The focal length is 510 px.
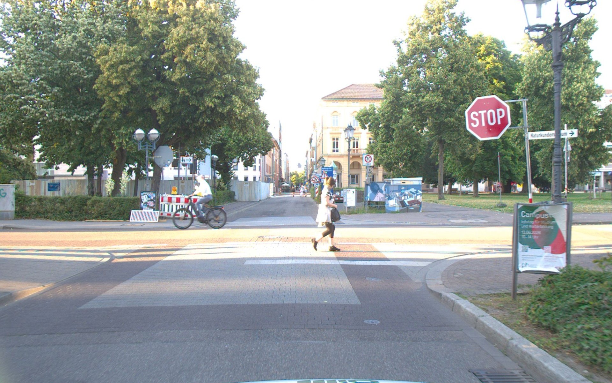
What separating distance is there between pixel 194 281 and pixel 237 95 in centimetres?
1830

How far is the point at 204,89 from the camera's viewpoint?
25254 mm

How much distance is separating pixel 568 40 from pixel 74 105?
23.6 m

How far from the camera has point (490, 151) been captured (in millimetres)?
49997

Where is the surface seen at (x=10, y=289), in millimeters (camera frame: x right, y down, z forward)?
(-4466, 1431, 7658)

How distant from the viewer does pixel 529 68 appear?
1048 inches

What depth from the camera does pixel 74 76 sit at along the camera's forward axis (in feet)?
77.3

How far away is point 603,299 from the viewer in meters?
5.05

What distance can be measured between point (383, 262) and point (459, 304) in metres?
3.89

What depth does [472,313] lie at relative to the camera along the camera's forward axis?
6168mm

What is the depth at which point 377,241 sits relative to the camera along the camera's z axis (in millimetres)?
13868

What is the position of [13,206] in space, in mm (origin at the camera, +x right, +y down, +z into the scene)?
(-12534, 706, 21698)

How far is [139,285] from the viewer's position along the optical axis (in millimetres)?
8301

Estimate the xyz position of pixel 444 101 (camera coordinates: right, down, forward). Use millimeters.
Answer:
(9477, -5832, 36489)

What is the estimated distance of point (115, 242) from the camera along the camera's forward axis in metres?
14.5

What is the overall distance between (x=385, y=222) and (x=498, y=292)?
1382cm

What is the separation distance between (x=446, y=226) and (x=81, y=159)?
100 ft

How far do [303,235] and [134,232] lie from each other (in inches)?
227

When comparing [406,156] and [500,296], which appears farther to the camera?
[406,156]

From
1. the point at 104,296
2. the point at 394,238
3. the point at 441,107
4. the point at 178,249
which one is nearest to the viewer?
the point at 104,296

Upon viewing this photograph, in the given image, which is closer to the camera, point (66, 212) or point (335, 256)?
point (335, 256)

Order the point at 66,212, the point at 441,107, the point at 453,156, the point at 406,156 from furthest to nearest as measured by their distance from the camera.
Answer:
the point at 406,156 > the point at 453,156 > the point at 441,107 > the point at 66,212

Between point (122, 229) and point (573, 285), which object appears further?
point (122, 229)
